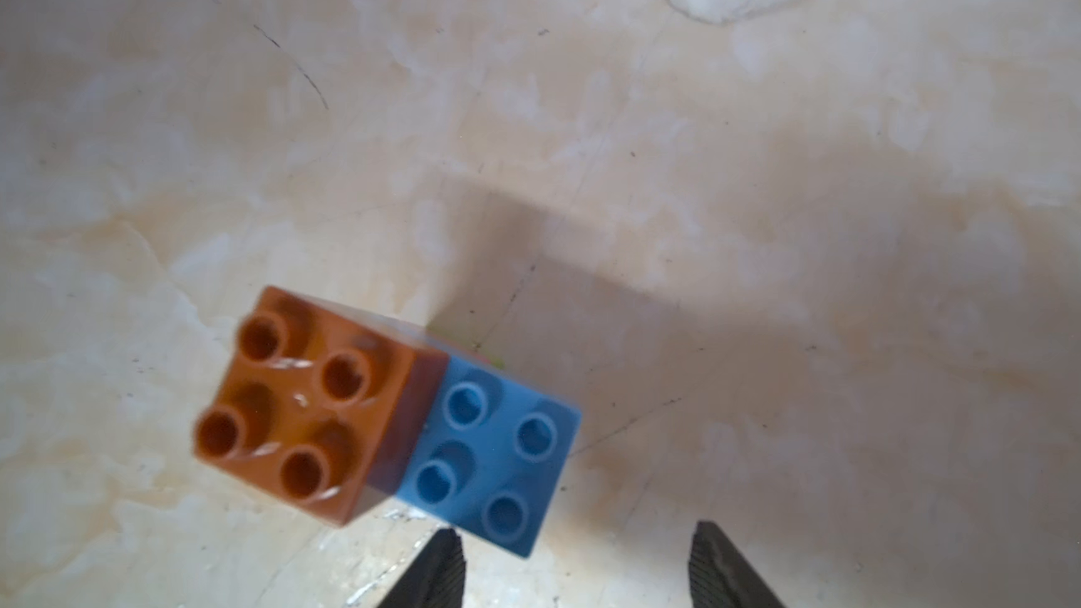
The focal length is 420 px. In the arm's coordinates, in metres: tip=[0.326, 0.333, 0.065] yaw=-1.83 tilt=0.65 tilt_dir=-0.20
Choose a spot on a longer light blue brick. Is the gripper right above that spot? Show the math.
Longer light blue brick: pixel (492, 464)
Where the gripper would land: (578, 507)
Offset right in the image ~ -0.017 m
Offset up in the image ~ 0.020 m
Image right, in the arm's axes = (cos(yaw), sin(yaw)) = (cos(-1.83), sin(-1.83)) = (-0.256, -0.967)
Image up, in the arm's axes = (-sin(yaw), cos(yaw)) = (0.967, -0.256)
Move = offset right * image right + offset up * image up = -0.017 * (-0.256, -0.967) + 0.020 * (0.967, -0.256) = (0.024, 0.011) m
Target = tip + move = (0.326, 0.333) + (0.024, 0.011) = (0.350, 0.344) m
Distance to move = sqrt(0.024**2 + 0.011**2) = 0.026 m
Lined up (within 0.02 m)? 0.026 >= 0.02, so no
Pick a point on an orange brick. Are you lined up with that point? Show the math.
Orange brick: pixel (305, 401)
Where the gripper would land: (578, 507)
Offset right in the image ~ -0.046 m
Offset up in the image ~ 0.032 m
Image right, in the arm's axes = (cos(yaw), sin(yaw)) = (cos(-1.83), sin(-1.83)) = (-0.256, -0.967)
Image up, in the arm's axes = (-sin(yaw), cos(yaw)) = (0.967, -0.256)
Move = offset right * image right + offset up * image up = -0.046 * (-0.256, -0.967) + 0.032 * (0.967, -0.256) = (0.043, 0.036) m
Target = tip + move = (0.326, 0.333) + (0.043, 0.036) = (0.369, 0.369) m
Distance to move = sqrt(0.043**2 + 0.036**2) = 0.056 m
Lined up (within 0.02 m)? 0.056 >= 0.02, so no
